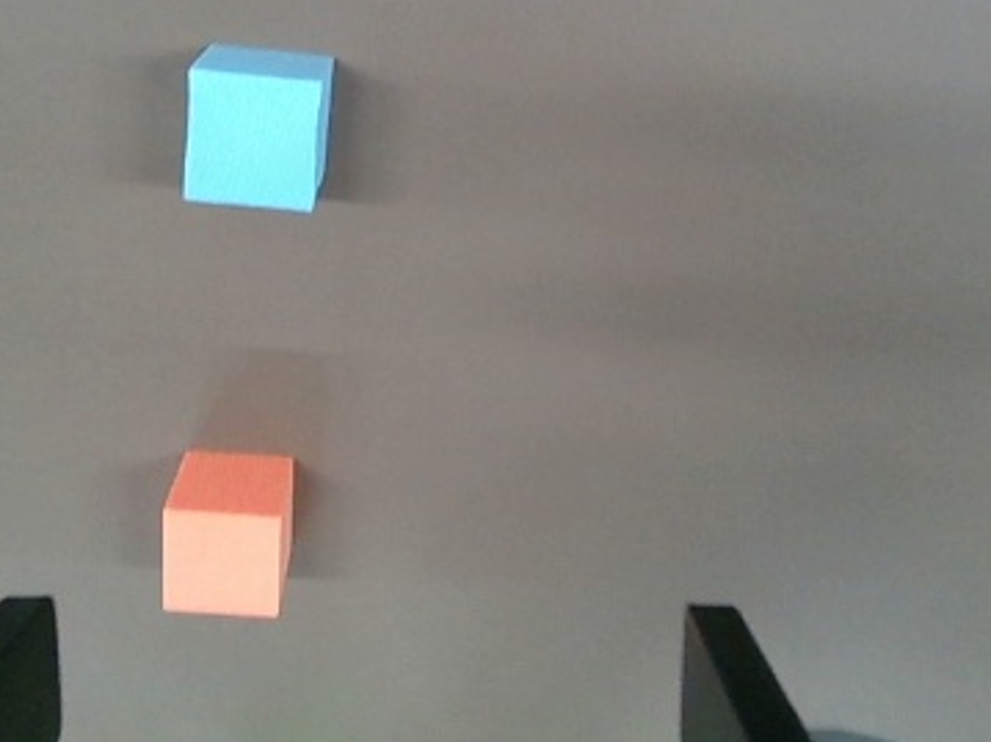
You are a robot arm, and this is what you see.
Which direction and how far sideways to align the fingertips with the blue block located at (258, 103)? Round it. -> Left: 7 cm
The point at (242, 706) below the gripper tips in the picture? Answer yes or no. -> Yes
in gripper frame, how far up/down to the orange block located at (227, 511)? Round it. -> Down: 12 cm
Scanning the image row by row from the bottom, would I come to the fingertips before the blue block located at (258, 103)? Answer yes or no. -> Yes
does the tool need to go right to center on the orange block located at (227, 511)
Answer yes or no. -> No
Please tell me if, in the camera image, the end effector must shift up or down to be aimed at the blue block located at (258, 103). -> Up
